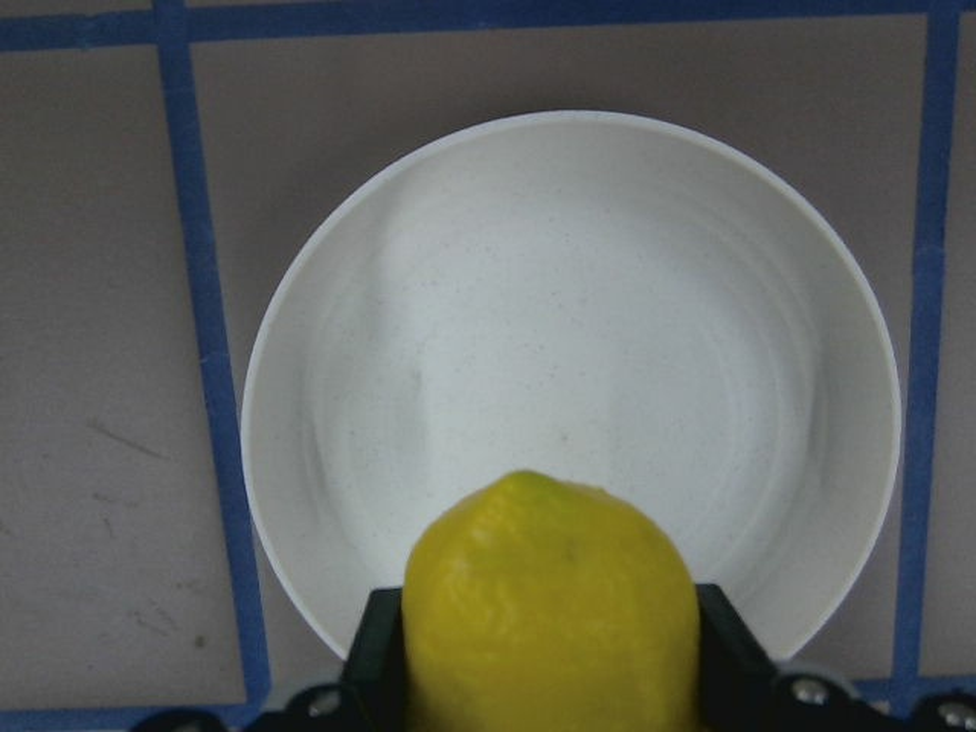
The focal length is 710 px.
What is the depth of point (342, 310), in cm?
22.2
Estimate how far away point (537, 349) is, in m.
0.231
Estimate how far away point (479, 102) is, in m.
0.218
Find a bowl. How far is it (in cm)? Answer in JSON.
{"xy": [595, 298], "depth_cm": 22.7}
